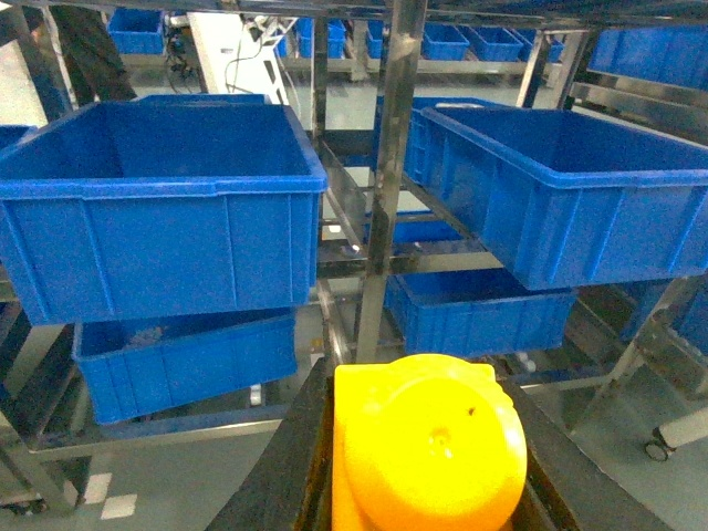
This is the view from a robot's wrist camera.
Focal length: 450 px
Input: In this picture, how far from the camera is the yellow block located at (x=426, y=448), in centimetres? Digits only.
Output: 6.5
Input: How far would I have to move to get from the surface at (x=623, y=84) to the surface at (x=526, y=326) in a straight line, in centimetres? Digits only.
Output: 71.7
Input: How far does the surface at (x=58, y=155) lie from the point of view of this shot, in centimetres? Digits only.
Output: 61.0
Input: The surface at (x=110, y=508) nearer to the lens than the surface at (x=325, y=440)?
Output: nope
